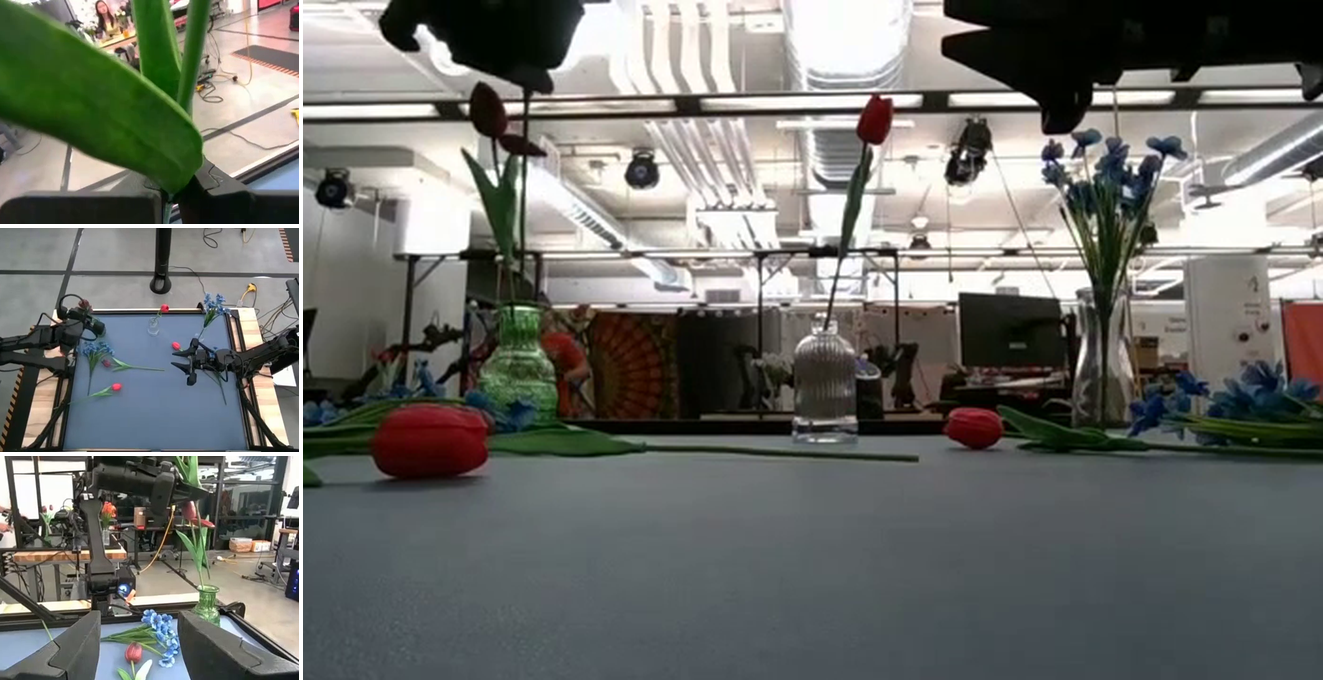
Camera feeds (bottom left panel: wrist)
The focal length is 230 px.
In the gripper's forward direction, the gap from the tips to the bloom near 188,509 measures 14.6 inches.
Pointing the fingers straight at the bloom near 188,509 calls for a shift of 4.6 inches to the right and 1.2 inches up.
